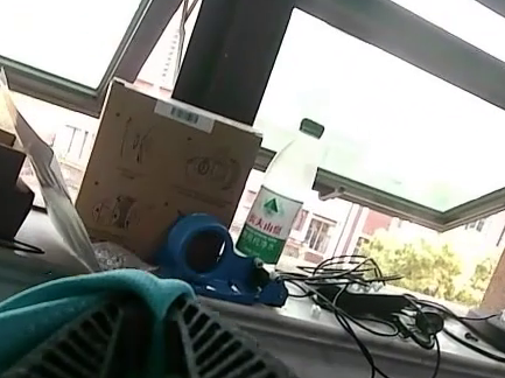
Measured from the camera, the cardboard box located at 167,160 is 67.9 cm away.
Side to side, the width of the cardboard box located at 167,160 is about 20.2 cm.
